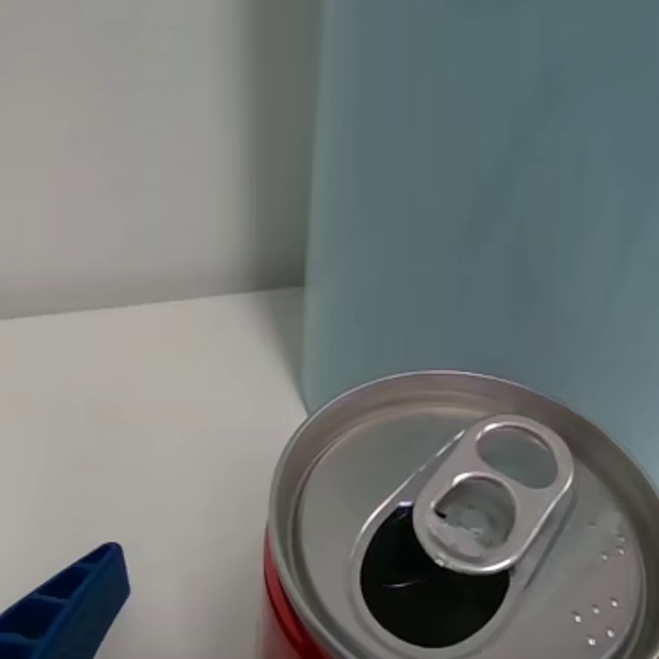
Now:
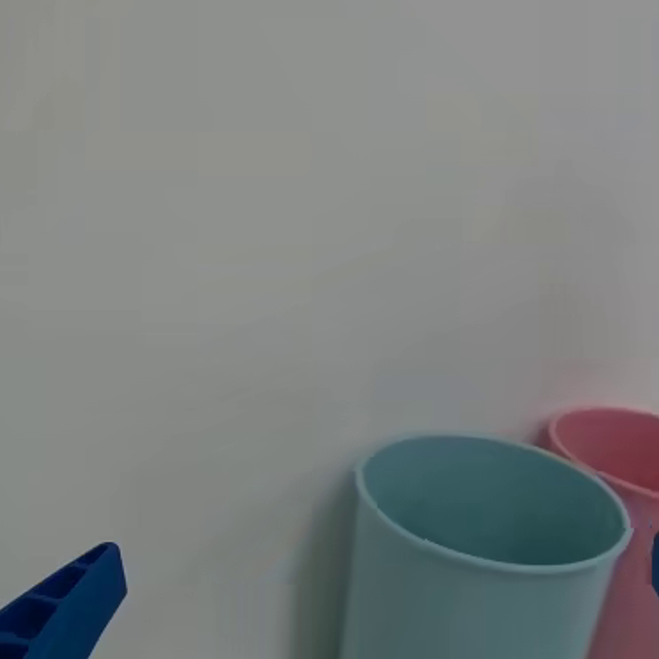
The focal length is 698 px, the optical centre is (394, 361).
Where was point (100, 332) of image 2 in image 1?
out of view
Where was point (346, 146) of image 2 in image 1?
out of view
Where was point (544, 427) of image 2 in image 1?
out of view
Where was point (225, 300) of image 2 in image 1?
out of view
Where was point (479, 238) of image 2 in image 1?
out of view
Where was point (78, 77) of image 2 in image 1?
out of view
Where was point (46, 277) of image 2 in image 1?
out of view
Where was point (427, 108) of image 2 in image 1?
out of view
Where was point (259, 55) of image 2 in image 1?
out of view
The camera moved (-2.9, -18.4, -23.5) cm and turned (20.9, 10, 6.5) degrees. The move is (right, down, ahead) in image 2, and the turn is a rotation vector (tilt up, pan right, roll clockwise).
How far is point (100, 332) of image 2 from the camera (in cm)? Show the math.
Same point in image 1: out of view, so can't triangulate
Depth by eye: about 34.5 cm
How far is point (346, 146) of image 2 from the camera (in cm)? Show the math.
Same point in image 1: out of view, so can't triangulate
Depth by eye: about 38.9 cm
